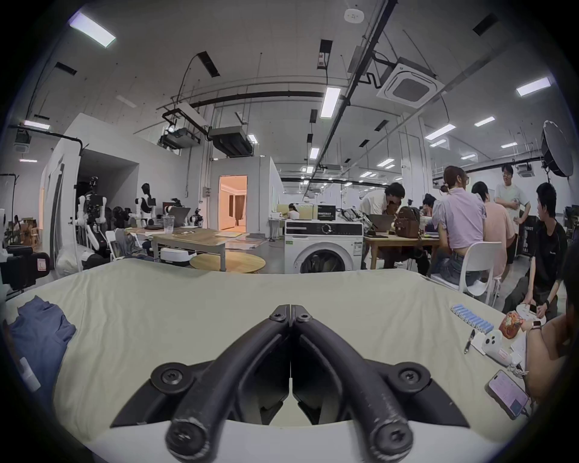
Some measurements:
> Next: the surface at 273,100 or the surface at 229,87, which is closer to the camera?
surface at 229,87
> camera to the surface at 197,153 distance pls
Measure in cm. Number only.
522
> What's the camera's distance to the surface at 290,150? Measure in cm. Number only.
775
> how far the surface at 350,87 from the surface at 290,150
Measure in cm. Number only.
524
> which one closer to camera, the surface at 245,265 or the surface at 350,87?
surface at 245,265
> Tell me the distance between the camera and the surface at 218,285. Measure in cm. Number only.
71
